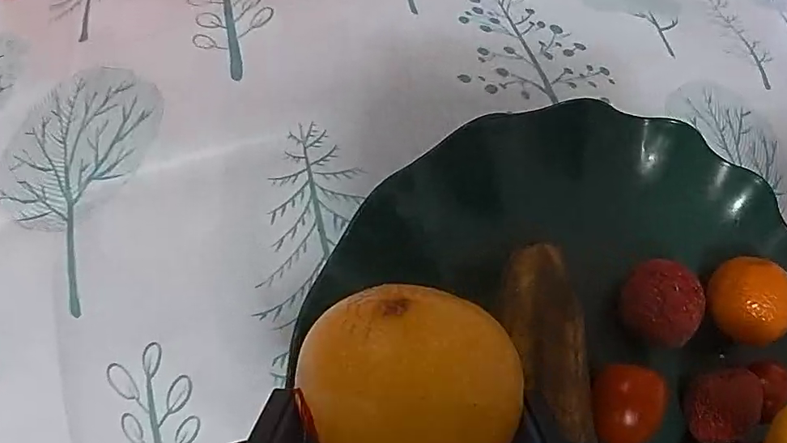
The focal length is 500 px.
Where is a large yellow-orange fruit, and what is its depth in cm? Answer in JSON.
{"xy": [409, 380], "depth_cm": 9.3}
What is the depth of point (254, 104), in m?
0.201
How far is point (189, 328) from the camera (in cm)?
17.5
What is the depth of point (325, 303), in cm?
15.4
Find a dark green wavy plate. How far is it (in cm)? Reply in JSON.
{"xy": [589, 179], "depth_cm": 18.2}
